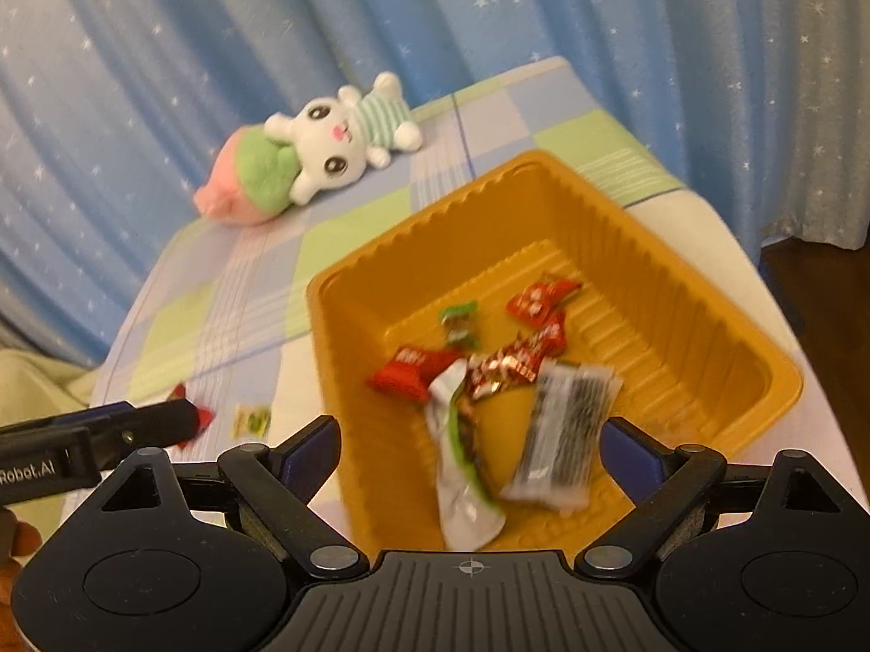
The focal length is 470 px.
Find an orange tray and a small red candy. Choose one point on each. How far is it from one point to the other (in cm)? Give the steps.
Orange tray: at (702, 376), depth ≈ 22.6 cm
Small red candy: at (532, 305), depth ≈ 31.7 cm
Offset across the image ≈ 9.0 cm
Depth offset = 31.7 − 22.6 = 9.1 cm
Total distance = √(offset across the image² + depth offset²) = √(9.0² + 9.1²) = 12.8 cm
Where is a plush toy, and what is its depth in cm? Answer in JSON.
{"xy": [352, 130], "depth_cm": 53.9}
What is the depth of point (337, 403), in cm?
25.8
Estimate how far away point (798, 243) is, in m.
1.077
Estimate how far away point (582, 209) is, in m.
0.300
